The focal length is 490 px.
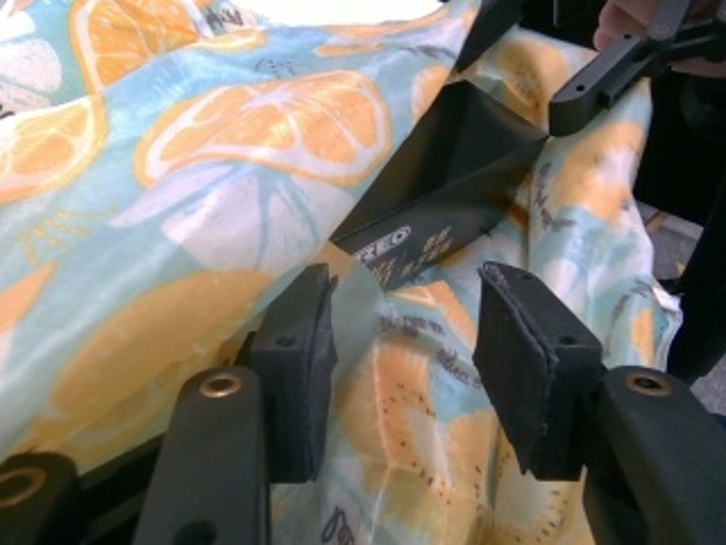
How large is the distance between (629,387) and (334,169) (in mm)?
60

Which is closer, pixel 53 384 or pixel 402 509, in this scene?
pixel 53 384

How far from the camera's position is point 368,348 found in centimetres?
16.8

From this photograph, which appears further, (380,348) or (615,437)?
(380,348)

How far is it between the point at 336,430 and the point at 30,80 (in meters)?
0.147

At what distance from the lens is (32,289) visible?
67 mm

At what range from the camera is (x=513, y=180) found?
0.693 ft

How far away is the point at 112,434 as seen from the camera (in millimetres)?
69

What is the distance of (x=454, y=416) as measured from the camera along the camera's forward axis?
15.7 centimetres

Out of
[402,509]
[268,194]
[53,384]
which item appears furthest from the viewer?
[402,509]

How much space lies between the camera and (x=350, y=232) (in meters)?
0.146

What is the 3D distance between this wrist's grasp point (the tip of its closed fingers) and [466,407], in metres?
0.065

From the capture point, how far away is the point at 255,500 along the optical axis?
5.0 centimetres

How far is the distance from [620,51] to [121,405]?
8.07 inches

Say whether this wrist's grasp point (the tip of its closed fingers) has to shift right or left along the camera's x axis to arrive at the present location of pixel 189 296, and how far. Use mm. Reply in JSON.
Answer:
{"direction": "left", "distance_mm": 34}

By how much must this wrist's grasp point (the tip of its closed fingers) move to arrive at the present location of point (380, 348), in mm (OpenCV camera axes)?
(-3, 19, 56)

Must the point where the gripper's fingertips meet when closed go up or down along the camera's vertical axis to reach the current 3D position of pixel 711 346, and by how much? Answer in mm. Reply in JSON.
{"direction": "down", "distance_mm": 59}

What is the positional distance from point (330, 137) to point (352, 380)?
89mm

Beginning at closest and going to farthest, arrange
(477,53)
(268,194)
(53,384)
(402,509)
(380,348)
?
(53,384)
(268,194)
(402,509)
(380,348)
(477,53)

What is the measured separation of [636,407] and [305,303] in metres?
0.052

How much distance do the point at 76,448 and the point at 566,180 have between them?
18.9 cm

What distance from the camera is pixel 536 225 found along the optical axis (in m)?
0.199

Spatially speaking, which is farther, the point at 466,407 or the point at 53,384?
the point at 466,407

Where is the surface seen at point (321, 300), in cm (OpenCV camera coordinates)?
(-0.8, 0.5, 8.9)

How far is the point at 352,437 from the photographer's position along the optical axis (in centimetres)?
14.6

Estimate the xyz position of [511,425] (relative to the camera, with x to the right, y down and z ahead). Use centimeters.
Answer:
(2.6, 2.7, 8.6)

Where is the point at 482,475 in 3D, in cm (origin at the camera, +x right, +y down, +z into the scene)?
(3.6, 6.1, 14.8)
